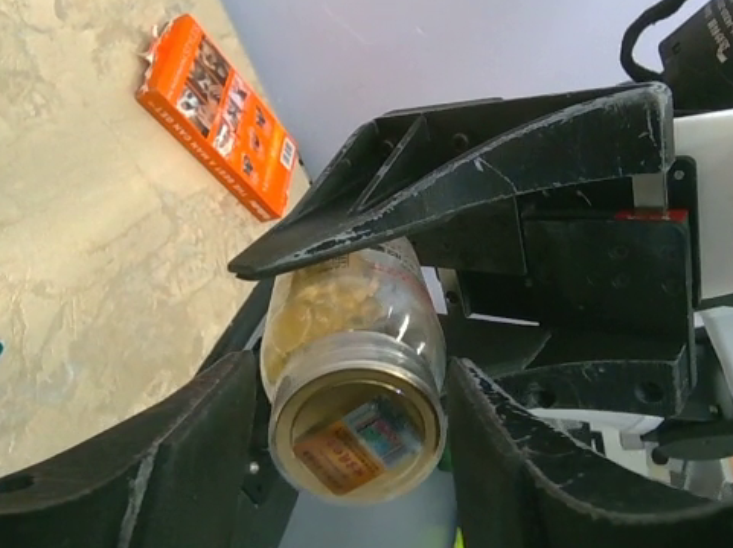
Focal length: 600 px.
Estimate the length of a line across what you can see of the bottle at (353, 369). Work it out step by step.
Actual size ≈ 6.5 cm
Endpoints: (340, 255), (370, 503)
Size in the image = √((370 − 340)² + (503 − 255)²) = 250 px
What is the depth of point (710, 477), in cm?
55.5
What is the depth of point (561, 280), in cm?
19.7
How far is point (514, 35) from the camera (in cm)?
60.7
